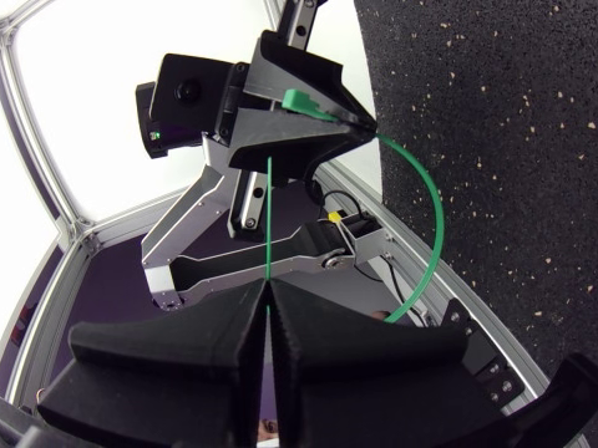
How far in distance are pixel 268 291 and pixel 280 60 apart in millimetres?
108

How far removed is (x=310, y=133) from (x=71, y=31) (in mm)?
810

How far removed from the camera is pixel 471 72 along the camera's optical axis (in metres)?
0.193

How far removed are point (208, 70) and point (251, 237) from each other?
10.8 cm

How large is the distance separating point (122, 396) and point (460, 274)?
379 millimetres

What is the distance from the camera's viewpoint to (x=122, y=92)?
56.7cm

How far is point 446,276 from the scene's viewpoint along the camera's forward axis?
1.099 ft

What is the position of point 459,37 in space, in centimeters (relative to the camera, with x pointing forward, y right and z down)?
(18.4, 15.0, -16.3)

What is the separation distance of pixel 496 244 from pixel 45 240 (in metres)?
0.934

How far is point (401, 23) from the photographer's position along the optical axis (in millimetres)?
242

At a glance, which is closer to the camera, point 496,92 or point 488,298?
point 496,92

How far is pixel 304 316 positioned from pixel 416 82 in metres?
0.310

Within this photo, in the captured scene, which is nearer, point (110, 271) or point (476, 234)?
point (476, 234)

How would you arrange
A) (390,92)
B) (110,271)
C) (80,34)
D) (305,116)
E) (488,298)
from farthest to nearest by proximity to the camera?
(110,271), (80,34), (390,92), (488,298), (305,116)

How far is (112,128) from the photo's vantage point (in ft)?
1.980

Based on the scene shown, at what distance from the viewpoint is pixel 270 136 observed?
10.9 centimetres

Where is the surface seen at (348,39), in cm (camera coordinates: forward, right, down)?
(39.0, 8.9, -30.2)

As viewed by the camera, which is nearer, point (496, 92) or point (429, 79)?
point (496, 92)

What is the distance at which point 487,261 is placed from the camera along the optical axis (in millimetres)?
264

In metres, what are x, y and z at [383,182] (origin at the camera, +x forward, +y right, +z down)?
(0.458, 0.142, -0.068)

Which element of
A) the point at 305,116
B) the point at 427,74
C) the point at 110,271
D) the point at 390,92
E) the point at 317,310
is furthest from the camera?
the point at 110,271

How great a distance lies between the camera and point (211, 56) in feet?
1.967

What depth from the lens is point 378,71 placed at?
336 mm
